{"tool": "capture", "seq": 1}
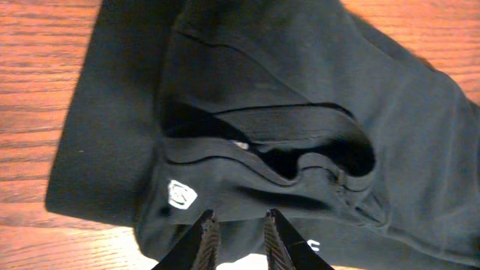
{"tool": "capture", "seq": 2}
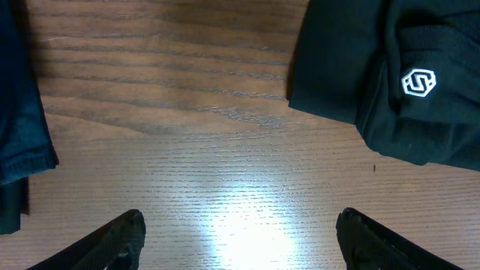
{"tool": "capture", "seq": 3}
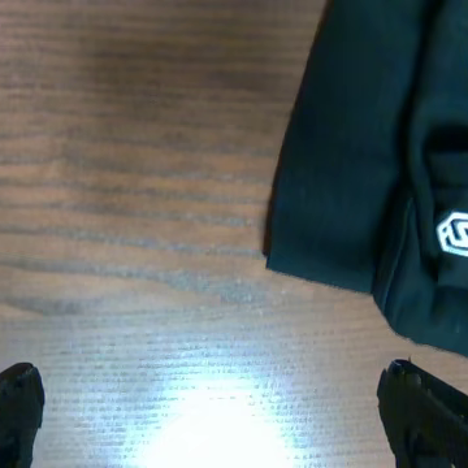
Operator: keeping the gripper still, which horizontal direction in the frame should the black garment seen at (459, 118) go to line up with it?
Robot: Left
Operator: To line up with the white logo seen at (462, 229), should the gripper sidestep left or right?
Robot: Right
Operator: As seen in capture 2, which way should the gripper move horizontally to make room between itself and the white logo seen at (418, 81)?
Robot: Left
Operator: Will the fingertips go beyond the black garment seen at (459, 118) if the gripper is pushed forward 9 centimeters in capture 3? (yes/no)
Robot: No
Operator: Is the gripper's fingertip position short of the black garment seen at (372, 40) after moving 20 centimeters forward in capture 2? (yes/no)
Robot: No
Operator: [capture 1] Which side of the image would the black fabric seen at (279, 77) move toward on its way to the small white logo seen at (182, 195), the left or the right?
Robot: Left
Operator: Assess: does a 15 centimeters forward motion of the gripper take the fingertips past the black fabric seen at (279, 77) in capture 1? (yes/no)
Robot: Yes
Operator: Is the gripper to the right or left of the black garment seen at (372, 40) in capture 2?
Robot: Left
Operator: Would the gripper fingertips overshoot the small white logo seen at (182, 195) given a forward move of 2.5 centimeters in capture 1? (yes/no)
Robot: No
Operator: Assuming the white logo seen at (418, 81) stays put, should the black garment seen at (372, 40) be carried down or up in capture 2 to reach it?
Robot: Down
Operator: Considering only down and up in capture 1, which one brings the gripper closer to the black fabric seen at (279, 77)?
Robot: Up
